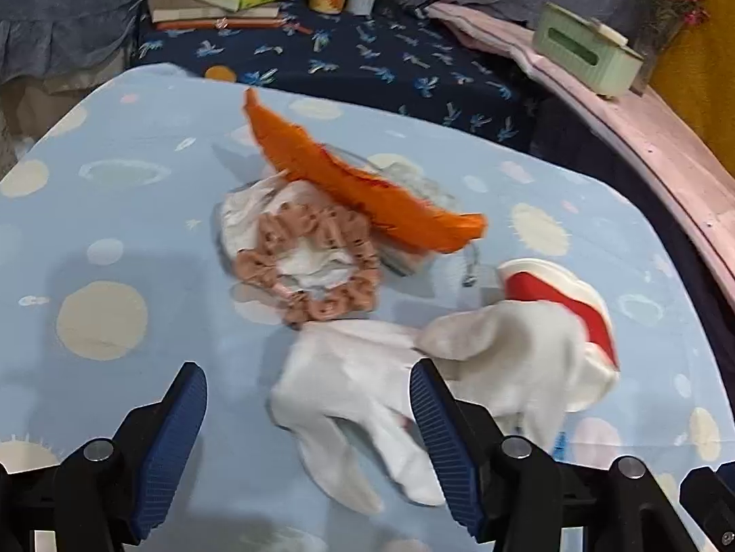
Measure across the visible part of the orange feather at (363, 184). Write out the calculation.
True span ≈ 13.6 cm
Opposite edges: (250, 123), (467, 242)
Span in pixels = √((467 - 250)² + (242 - 123)²) = 247 px
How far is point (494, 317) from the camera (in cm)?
16.4
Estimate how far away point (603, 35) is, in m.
0.484
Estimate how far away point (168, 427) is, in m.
0.084
